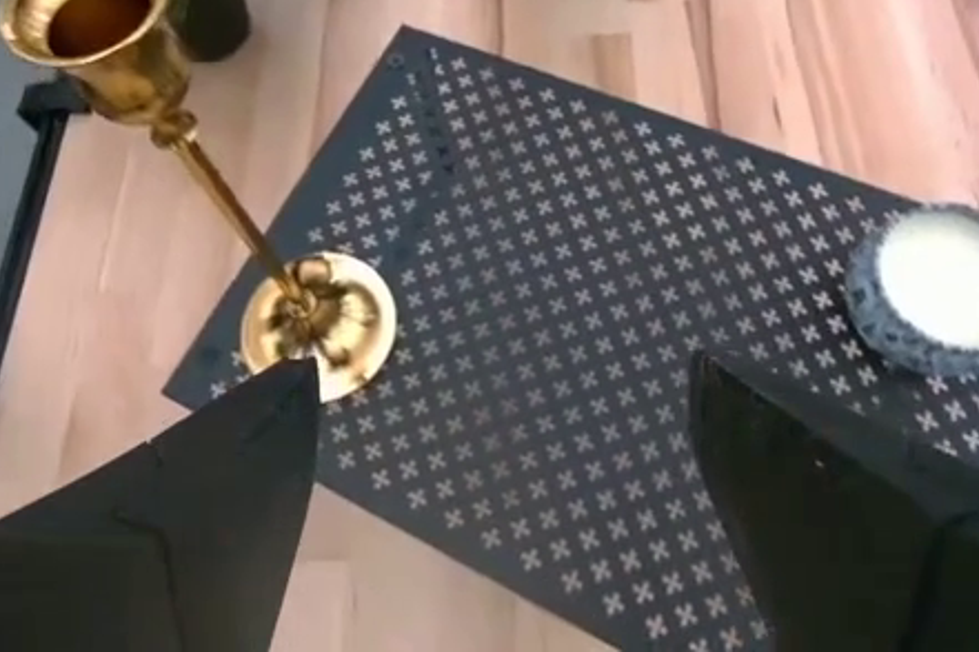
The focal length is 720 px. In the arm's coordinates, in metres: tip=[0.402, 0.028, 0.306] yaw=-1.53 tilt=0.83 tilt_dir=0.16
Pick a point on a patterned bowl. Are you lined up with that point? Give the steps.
Patterned bowl: pixel (949, 289)
Going straight down, the gripper lands at: (528, 519)
Gap right in the image ≈ 0.154 m
Gap up in the image ≈ 0.073 m
Image right, in the arm's axes = (cos(yaw), sin(yaw)) = (cos(-1.53), sin(-1.53)) = (0.041, -0.999)
Image up, in the arm's axes = (-sin(yaw), cos(yaw)) = (0.999, 0.041)
Move = gap right × image right + gap up × image up = 0.154 × (0.041, -0.999) + 0.073 × (0.999, 0.041) = (0.079, -0.151) m
Target = tip + move = (0.402, 0.028) + (0.079, -0.151) = (0.481, -0.123) m
Length of the move = √(0.079² + (-0.151)²) = 0.170 m
Lined up (within 0.02 m)? 0.170 ≥ 0.02, so no
